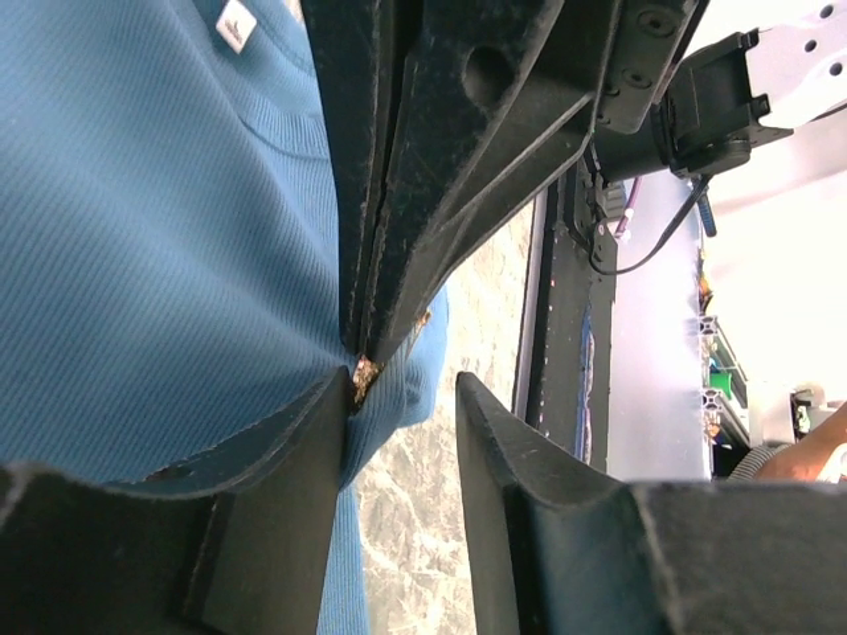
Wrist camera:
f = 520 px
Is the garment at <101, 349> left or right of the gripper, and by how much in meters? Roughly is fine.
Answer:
0.07 metres left.
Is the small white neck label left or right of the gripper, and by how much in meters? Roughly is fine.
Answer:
0.06 metres left.
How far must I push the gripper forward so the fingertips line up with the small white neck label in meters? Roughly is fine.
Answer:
0.11 metres.
